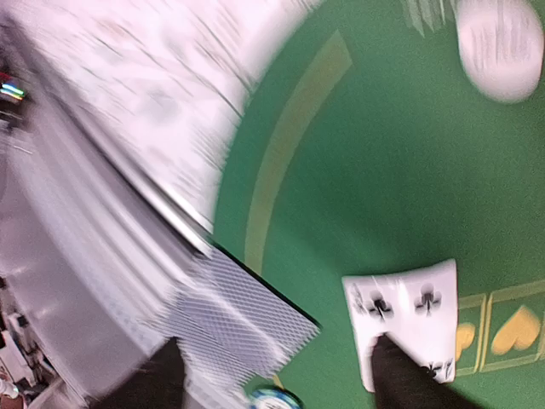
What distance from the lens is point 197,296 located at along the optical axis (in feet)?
0.605

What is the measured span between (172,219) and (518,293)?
209 mm

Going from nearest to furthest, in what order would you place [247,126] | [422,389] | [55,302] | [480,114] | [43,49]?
[422,389], [480,114], [247,126], [43,49], [55,302]

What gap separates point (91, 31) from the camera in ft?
0.569

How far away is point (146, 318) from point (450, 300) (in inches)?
8.95

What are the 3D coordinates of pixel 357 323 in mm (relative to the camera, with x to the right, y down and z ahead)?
(46, 67, 148)

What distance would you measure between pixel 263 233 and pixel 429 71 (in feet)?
0.381

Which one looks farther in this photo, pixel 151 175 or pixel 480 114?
pixel 151 175

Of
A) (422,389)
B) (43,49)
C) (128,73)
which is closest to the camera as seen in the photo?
(422,389)

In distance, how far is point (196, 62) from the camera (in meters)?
0.147

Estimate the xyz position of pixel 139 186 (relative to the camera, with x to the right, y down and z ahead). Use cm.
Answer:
(-9.3, -1.1, 18.5)

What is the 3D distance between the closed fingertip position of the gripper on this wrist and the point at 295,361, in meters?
0.094

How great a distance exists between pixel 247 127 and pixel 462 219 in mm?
115

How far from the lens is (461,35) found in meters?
0.095

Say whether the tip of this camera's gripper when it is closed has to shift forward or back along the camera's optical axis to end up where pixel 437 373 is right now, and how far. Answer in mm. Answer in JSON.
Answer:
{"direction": "back", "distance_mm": 33}

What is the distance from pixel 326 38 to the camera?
0.391 ft

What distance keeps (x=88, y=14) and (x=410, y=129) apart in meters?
0.253

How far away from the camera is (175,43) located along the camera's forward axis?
14.9cm

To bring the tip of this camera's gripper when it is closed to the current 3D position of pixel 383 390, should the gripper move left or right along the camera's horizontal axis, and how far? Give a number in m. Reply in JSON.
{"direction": "right", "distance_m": 0.039}

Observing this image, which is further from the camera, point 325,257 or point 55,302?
point 55,302

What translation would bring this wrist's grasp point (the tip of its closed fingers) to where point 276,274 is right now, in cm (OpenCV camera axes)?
(0.0, -1.2, 6.6)

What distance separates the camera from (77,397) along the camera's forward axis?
443 millimetres

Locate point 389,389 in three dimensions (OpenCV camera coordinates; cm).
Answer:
(4.1, 6.6, 8.2)

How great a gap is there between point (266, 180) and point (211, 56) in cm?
7.5

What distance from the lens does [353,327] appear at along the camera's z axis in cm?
14.9

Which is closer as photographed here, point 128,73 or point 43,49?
point 128,73

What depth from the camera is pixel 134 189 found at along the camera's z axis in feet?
0.615
